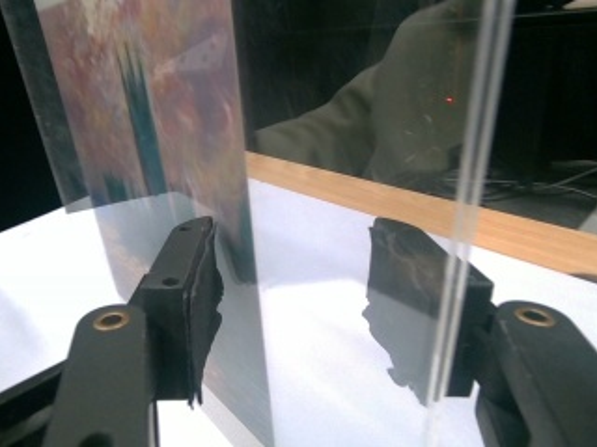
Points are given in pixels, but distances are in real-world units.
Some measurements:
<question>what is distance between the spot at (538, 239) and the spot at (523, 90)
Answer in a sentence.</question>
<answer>That's roughly 1.48 m.</answer>
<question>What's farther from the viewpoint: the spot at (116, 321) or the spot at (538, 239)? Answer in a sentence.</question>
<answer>That would be the spot at (538, 239).</answer>
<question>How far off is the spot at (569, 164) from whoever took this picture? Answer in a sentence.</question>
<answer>It's about 1.84 m away.</answer>
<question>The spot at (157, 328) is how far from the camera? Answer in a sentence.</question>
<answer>I'd estimate 0.07 m.</answer>
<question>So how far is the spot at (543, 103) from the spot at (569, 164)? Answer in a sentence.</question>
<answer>I'd say 0.40 m.</answer>
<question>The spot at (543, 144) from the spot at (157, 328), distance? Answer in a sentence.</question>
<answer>My estimate is 1.95 m.</answer>
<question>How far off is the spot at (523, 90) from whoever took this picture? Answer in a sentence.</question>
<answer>It's roughly 1.63 m from the lens.</answer>
